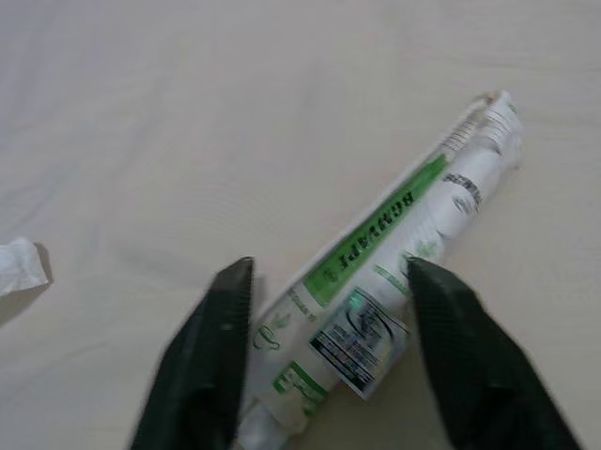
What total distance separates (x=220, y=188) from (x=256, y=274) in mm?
45

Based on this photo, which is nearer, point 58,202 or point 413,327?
point 413,327

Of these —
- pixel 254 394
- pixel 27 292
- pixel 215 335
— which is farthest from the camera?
pixel 27 292

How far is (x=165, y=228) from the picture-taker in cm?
15.5

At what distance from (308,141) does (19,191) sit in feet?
0.470

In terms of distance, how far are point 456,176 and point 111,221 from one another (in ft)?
0.453

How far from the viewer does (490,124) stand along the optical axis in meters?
0.133

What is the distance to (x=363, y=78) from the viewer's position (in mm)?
181

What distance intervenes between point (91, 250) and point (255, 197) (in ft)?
0.235

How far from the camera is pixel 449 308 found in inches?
3.18

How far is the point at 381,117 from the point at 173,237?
0.328 ft

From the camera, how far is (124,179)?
0.577 feet

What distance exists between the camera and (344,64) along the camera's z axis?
19.0cm

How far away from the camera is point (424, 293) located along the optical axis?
0.093 meters

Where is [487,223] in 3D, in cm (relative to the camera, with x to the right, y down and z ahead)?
(6.6, 0.1, 13.5)

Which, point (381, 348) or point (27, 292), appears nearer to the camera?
point (381, 348)

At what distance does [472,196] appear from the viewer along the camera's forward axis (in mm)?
122

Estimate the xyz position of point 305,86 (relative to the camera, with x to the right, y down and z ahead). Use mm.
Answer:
(2, -65, 186)

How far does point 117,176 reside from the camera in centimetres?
17.8

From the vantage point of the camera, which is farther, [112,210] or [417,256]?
[112,210]

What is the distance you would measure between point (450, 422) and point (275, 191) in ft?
0.329

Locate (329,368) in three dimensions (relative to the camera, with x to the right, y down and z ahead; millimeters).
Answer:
(8, 40, 103)

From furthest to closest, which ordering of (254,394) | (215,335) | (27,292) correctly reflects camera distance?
(27,292) → (254,394) → (215,335)
